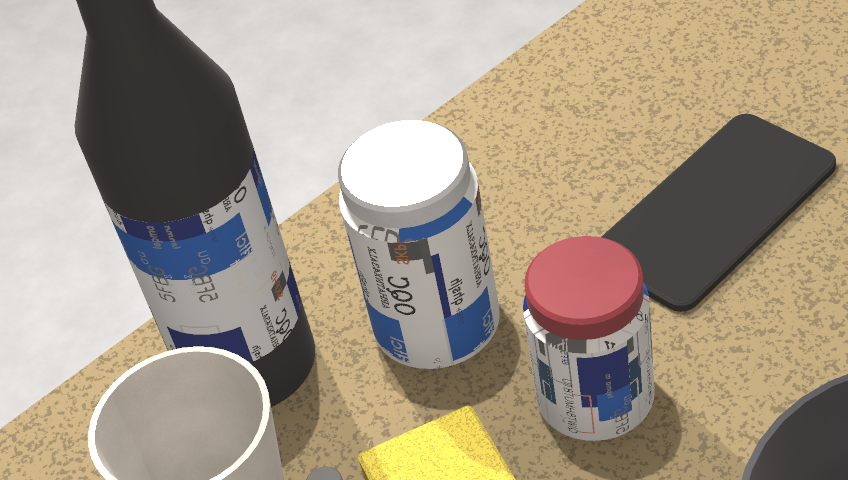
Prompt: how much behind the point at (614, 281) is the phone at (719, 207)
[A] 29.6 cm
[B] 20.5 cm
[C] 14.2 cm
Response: C

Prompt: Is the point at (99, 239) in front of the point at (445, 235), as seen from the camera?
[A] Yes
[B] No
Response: B

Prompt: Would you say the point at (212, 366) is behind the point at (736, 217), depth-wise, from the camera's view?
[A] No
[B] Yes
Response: A

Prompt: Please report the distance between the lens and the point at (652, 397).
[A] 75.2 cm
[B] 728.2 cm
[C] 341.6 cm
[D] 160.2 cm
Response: A

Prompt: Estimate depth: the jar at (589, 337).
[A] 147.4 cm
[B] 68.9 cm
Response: B

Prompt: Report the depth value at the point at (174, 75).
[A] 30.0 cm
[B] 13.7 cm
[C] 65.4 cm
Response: C

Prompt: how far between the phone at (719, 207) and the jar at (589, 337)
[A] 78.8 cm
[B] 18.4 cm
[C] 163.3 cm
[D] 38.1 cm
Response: B

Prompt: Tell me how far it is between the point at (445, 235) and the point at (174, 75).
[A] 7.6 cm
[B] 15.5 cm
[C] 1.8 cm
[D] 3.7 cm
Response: B

